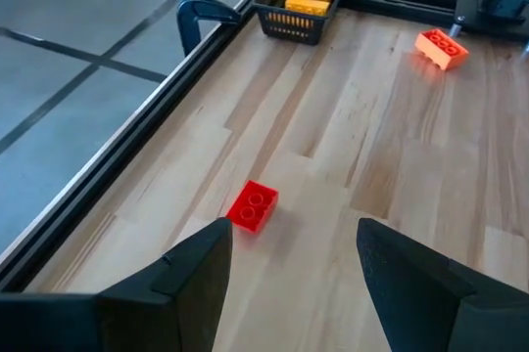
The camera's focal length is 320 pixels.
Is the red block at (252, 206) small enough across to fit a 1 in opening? nope
